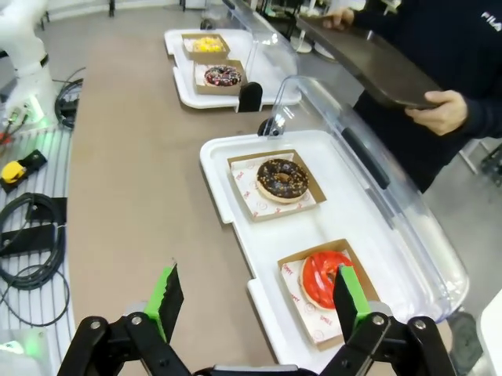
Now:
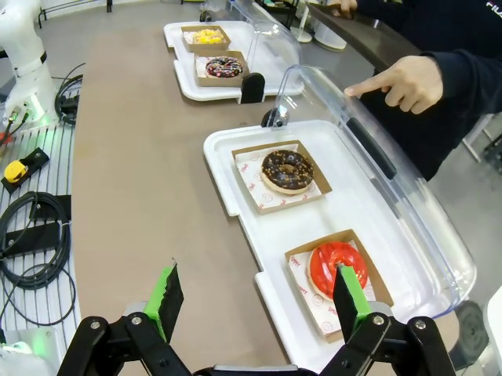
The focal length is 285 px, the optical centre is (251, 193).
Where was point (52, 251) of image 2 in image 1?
[48, 253]
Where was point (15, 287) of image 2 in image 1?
[9, 286]
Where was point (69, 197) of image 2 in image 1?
[65, 199]
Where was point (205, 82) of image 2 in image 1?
[204, 90]
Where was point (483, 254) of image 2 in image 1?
[479, 266]
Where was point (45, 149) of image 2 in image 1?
[43, 151]
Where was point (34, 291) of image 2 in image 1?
[29, 292]
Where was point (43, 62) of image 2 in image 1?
[44, 64]
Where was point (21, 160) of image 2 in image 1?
[19, 161]
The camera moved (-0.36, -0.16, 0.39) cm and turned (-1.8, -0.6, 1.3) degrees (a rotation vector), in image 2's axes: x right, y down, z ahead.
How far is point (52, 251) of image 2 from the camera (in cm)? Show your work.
Same point in image 1: (48, 253)
Lens distortion: too large to triangulate
Estimated depth: about 49.1 cm
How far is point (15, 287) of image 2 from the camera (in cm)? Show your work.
Same point in image 1: (9, 286)
Lens distortion: too large to triangulate
Estimated depth: about 42.4 cm
